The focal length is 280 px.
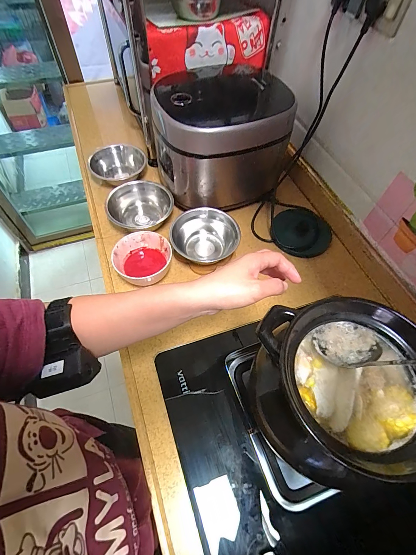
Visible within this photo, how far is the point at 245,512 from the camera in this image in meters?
0.373

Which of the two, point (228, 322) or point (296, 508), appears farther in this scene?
point (228, 322)

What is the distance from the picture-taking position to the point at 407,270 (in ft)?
1.801

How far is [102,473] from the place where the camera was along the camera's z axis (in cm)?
22.6

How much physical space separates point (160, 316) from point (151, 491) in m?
0.289

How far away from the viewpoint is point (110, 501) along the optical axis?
0.724 ft

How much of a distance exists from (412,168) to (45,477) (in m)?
0.652

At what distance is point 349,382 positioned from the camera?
309 mm

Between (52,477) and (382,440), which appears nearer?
(52,477)

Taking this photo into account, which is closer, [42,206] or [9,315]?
[9,315]

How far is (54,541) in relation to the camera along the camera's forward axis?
0.564 feet

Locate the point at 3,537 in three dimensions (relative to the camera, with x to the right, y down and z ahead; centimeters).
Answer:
(-11.7, 14.8, 14.9)

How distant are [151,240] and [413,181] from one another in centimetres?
50.3

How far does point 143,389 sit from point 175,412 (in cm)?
22.8

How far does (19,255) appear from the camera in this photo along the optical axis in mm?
1539

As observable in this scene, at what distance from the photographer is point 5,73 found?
4.531 ft

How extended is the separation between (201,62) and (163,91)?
0.113 m

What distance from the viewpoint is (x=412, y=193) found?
1.662 ft

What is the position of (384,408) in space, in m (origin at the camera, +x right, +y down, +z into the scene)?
(0.193, 0.144, 0.296)

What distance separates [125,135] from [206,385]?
2.747ft

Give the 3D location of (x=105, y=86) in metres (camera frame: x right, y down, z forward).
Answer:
(-0.408, -0.759, 1.141)

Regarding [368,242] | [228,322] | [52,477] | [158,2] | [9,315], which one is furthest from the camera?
[158,2]

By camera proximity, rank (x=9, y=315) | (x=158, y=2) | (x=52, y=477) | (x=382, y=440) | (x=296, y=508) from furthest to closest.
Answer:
1. (x=158, y=2)
2. (x=296, y=508)
3. (x=382, y=440)
4. (x=9, y=315)
5. (x=52, y=477)
